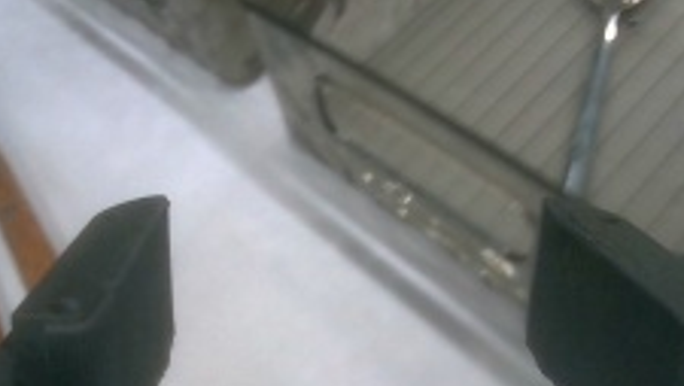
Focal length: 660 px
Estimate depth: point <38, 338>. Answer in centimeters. Estimated at 6.3 centimeters.
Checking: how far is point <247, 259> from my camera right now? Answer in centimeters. Looks like 24.5 centimeters.
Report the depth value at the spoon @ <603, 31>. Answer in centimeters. Approximately 27.9 centimeters.
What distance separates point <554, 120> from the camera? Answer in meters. Approximately 0.260 meters.
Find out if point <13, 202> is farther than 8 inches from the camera Yes
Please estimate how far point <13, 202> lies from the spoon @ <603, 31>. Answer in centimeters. I'd say 25.1 centimeters.
